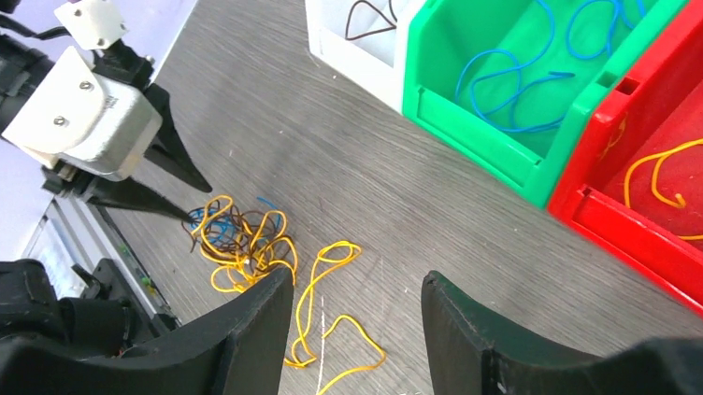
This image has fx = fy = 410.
[request] From this vantage point, how far off is the white bin at (368,60)?
[A] 126 mm [B] 297 mm [C] 193 mm
[reply] B
[request] Does the green plastic bin at (459,28) lie left or right of the jaws?
[A] right [B] left
[reply] A
[request] Tell me how far into the scene the green plastic bin at (459,28) sits, measured from the camera.
[A] 257 mm [B] 422 mm
[reply] A
[request] Follow the gripper's pointing line: does it get within 10 mm of the white bin at (368,60)?
[A] Yes [B] No
[reply] B
